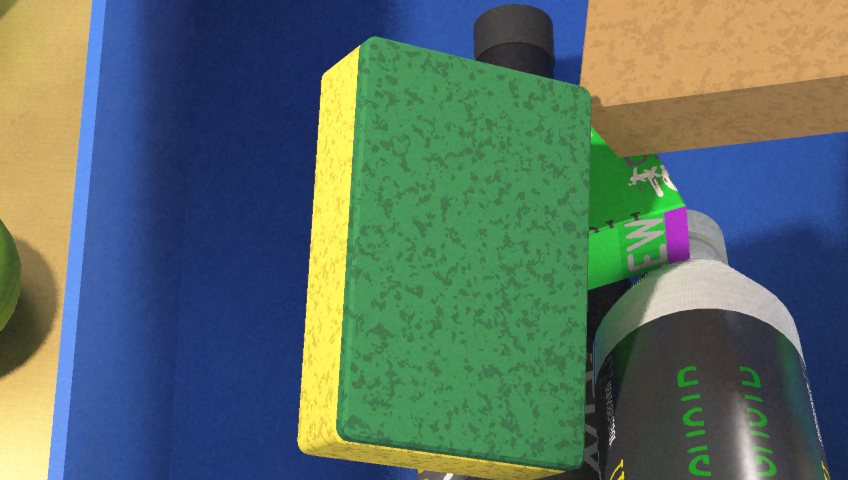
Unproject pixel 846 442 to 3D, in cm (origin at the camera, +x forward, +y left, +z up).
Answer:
(64.0, -15.0, -7.2)

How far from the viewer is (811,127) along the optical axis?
1.748 feet

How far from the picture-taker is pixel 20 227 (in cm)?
69.0

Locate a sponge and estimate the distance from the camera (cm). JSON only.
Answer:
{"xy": [447, 267], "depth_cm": 49.7}

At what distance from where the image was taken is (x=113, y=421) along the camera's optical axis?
1.745 ft

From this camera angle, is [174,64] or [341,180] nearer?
[341,180]

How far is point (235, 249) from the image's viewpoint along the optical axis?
2.234 feet

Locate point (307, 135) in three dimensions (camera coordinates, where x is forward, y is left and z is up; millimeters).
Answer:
(705, 45, 41)

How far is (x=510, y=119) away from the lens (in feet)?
1.70

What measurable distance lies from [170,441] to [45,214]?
11.1 centimetres

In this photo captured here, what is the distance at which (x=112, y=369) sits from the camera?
532mm

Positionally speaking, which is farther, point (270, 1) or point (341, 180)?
point (270, 1)

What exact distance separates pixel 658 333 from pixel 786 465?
0.06m

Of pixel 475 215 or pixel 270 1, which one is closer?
pixel 475 215

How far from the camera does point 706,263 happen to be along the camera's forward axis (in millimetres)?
559

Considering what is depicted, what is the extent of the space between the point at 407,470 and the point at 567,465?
0.15m

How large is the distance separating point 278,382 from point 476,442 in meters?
0.18

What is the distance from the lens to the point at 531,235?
512 mm
